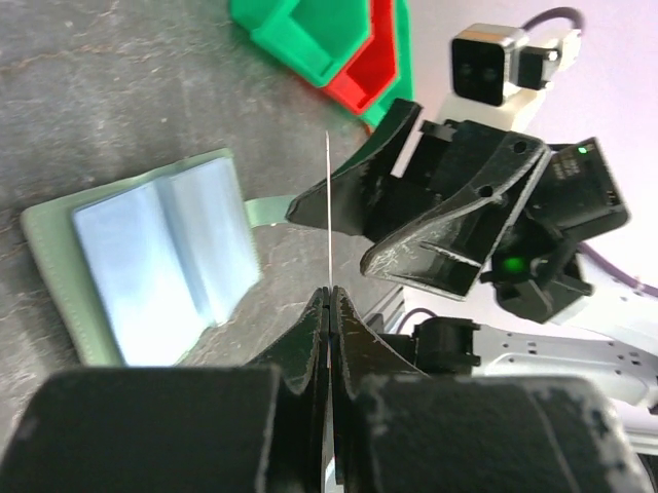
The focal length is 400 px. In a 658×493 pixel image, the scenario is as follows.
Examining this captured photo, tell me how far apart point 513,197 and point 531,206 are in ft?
0.275

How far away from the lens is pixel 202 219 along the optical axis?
24.7cm

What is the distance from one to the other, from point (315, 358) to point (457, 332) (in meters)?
0.451

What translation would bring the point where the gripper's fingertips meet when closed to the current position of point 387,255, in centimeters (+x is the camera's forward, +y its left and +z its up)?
(4.7, -2.7, 1.6)

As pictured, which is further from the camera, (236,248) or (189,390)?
(236,248)

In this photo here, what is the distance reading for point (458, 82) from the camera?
27.0 centimetres

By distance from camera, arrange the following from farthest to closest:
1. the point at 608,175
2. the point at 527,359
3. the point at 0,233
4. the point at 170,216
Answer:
the point at 527,359, the point at 608,175, the point at 170,216, the point at 0,233

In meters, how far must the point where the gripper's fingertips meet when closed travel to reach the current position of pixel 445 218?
0.091

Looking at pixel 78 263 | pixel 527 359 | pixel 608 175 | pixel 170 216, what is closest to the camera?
pixel 78 263

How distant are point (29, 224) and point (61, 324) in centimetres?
4.5

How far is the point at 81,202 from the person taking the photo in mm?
185

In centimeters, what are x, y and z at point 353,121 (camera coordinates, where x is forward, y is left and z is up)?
(57.3, -2.6, 17.9)

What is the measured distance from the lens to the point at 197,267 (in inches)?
9.51

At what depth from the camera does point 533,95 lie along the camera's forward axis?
254mm

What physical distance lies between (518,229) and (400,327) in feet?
1.686

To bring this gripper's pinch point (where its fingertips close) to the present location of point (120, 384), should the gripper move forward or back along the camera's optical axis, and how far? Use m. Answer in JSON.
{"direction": "back", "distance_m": 0.116}

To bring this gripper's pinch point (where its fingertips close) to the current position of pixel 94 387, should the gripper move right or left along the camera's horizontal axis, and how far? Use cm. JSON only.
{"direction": "left", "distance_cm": 1.8}

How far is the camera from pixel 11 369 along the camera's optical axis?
0.511 feet

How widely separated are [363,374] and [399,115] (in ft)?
0.754

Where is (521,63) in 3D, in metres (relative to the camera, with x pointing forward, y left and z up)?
(0.238, -0.111, 0.110)

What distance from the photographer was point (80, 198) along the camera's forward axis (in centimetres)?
18.5

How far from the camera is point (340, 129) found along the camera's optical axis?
0.523 metres

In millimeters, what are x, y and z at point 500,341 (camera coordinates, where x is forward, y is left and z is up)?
(484, -199, -113)

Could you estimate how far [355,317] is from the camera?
0.114m

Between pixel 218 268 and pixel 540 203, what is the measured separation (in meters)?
0.232

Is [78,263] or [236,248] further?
[236,248]

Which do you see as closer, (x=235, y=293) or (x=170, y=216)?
(x=170, y=216)
